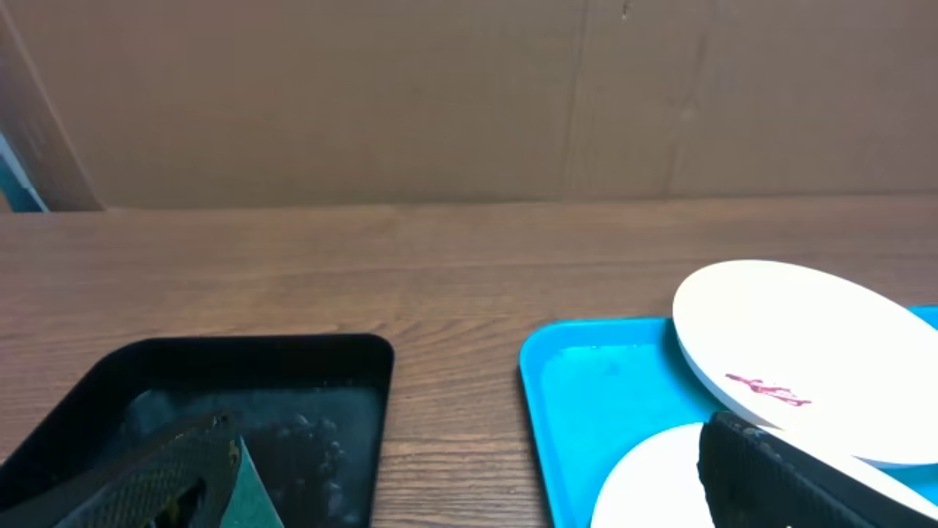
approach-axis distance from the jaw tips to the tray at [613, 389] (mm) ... 186
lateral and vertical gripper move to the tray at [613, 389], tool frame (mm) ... right 99, then down 149
